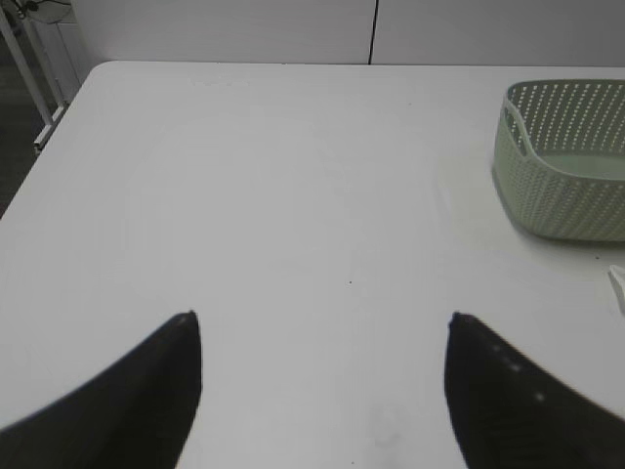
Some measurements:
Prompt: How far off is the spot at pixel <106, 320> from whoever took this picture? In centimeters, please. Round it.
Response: 39 centimeters

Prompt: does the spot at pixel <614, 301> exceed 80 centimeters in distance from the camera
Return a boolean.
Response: false

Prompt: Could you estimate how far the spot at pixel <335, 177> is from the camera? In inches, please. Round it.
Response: 20 inches

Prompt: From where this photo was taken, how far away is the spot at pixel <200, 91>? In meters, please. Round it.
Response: 0.62 meters

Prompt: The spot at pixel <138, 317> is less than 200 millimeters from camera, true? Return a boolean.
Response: false

